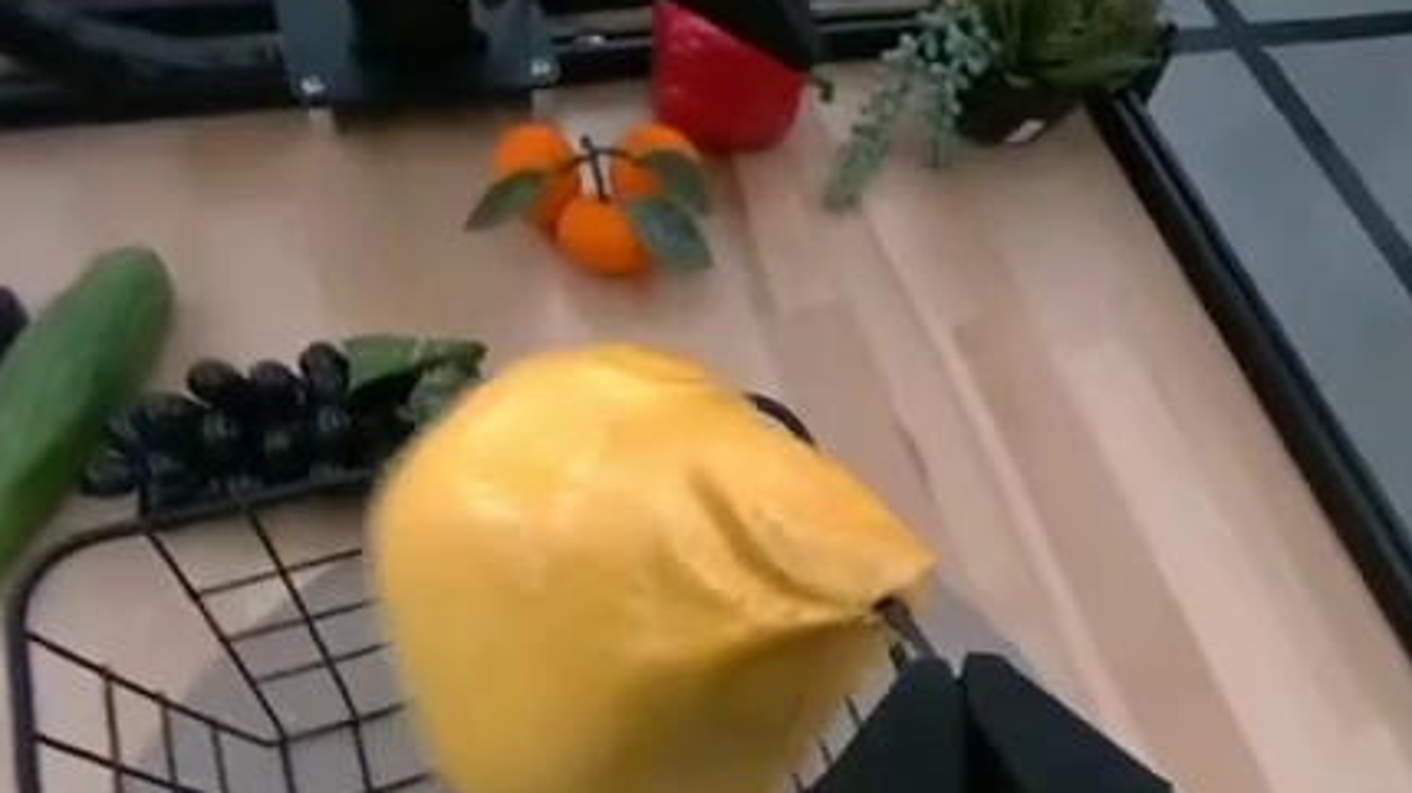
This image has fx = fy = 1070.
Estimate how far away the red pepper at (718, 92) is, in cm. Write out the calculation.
True size ≈ 7.5 cm
Edge pixels: (654, 54), (784, 131)
Apparent size = √((784 − 654)² + (131 − 54)²) = 151 px
Depth = focal length × true size / apparent size = 1070 × 7.5 / 151 = 53.1 cm
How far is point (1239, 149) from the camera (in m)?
2.084
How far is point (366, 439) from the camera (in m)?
0.401
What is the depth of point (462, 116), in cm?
53.7
